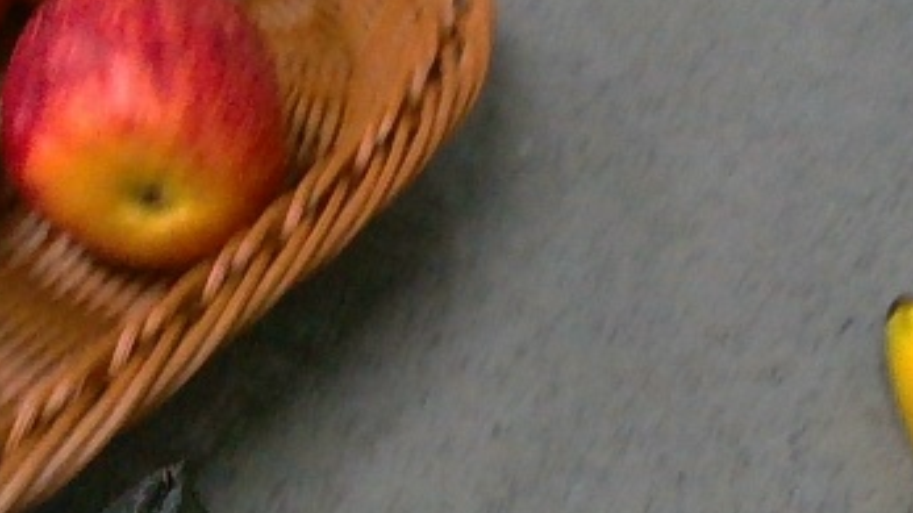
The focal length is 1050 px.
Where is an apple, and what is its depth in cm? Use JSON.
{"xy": [143, 127], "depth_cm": 23.2}
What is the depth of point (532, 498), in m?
0.269
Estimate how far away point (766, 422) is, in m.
0.292
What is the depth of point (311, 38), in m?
0.341
